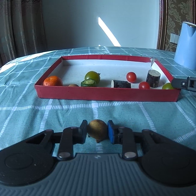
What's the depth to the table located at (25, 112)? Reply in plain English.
Estimated at 186 millimetres.
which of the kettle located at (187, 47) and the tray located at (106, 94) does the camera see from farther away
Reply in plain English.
That's the kettle.
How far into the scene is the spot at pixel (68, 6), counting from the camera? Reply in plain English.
Roughly 833 millimetres.
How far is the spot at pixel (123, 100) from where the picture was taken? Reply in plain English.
The camera is 214 millimetres from the spot at pixel (123, 100).
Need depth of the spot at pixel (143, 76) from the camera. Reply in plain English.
I'd say 295 millimetres.
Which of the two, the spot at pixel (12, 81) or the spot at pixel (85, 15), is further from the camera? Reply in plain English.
The spot at pixel (85, 15), by depth.
